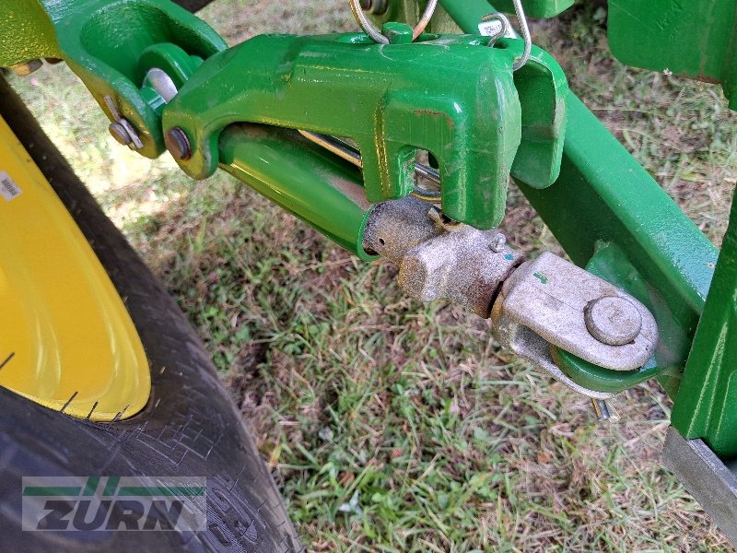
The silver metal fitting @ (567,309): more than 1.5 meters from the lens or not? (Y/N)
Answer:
N.
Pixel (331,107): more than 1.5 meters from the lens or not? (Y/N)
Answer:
N.
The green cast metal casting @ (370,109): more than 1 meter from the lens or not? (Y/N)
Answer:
N.
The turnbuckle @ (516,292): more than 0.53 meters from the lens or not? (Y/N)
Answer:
Y.
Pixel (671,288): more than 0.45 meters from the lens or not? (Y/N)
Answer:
Y.
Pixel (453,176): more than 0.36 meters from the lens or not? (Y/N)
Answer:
Y.
